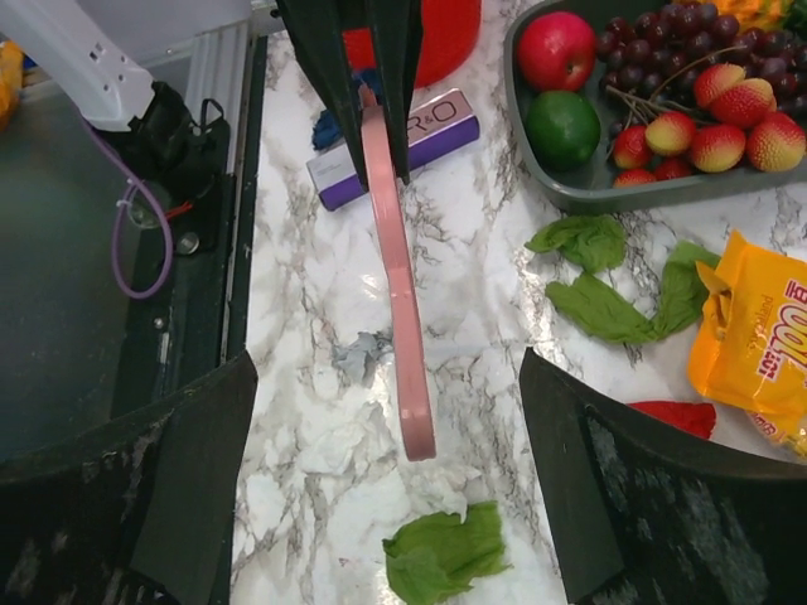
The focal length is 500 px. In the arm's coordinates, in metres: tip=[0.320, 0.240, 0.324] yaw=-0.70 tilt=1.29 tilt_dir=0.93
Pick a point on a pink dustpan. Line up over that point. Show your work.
Pink dustpan: at (407, 340)
Spot straight below the gripper: (389, 373)
Error right in the picture ≈ 0.005 m
Error up in the picture ≈ 0.012 m
Picture right, in the arm's axes = (cos(yaw), sin(yaw)) = (cos(-0.70), sin(-0.70)) = (0.765, -0.644)
Picture up, in the arm's axes = (-sin(yaw), cos(yaw)) = (0.644, 0.765)
Move = error right * picture right + error up * picture up = 0.005 * (0.765, -0.644) + 0.012 * (0.644, 0.765) = (0.012, 0.006) m
Goal = tip + move = (0.320, 0.240) + (0.012, 0.006) = (0.332, 0.246) m
Distance to move = sqrt(0.012^2 + 0.006^2) = 0.013 m
Lined up already (within 0.02 m)? 0.013 < 0.02, so yes
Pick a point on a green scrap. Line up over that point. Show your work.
Green scrap: at (435, 553)
Spot straight below the gripper: (389, 373)
Error right in the picture ≈ -0.038 m (measured in the arm's xy plane; from this camera angle, the point appears right of the landing spot)
Error up in the picture ≈ -0.068 m
Picture right, in the arm's axes = (cos(yaw), sin(yaw)) = (cos(-0.70), sin(-0.70)) = (0.765, -0.644)
Picture up, in the arm's axes = (-sin(yaw), cos(yaw)) = (0.644, 0.765)
Move = error right * picture right + error up * picture up = -0.038 * (0.765, -0.644) + (-0.068) * (0.644, 0.765) = (-0.073, -0.028) m
Goal = tip + move = (0.320, 0.240) + (-0.073, -0.028) = (0.247, 0.212) m
Distance to move = sqrt((-0.073)^2 + (-0.028)^2) = 0.078 m
Lined up already (within 0.02 m)? 0.078 >= 0.02, so no
